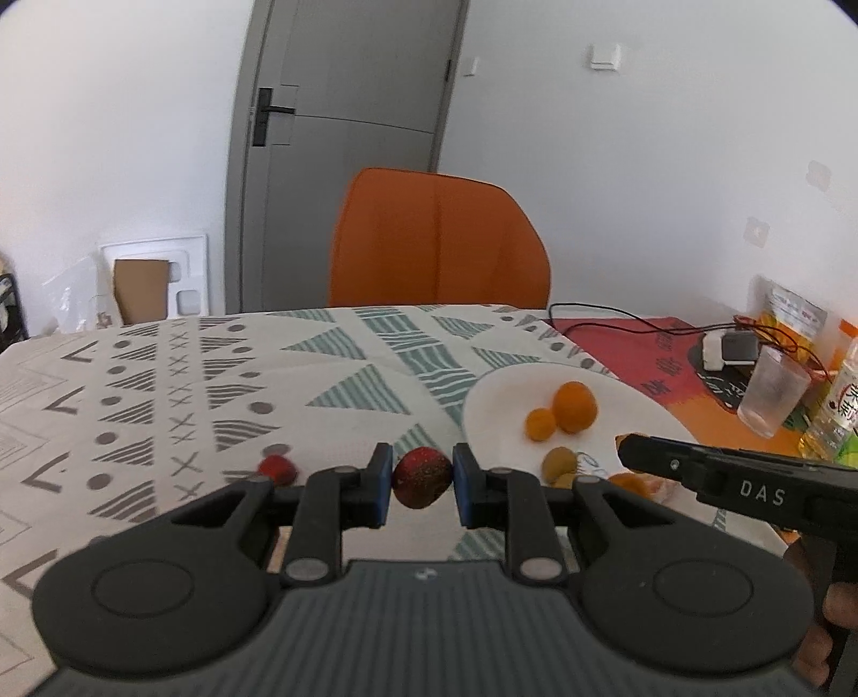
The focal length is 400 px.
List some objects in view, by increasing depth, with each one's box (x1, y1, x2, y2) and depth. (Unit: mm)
- brown round fruit: [552, 473, 578, 489], 233 mm
- brown round fruit: [541, 447, 578, 485], 249 mm
- orange fruit: [525, 408, 557, 442], 287 mm
- white plate: [463, 363, 697, 478], 291 mm
- orange fruit: [552, 382, 598, 434], 297 mm
- white power adapter: [702, 329, 760, 372], 501 mm
- orange chair: [329, 168, 550, 308], 692 mm
- brown cardboard piece: [114, 259, 169, 324], 1219 mm
- gray door: [240, 0, 461, 311], 1277 mm

